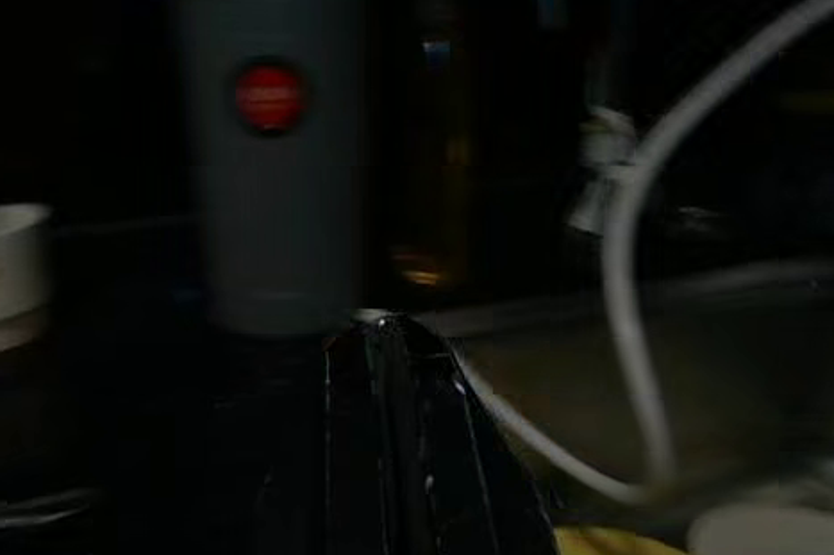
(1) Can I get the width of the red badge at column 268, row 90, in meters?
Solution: 0.039 m
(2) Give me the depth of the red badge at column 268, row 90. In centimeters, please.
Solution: 41.9 cm
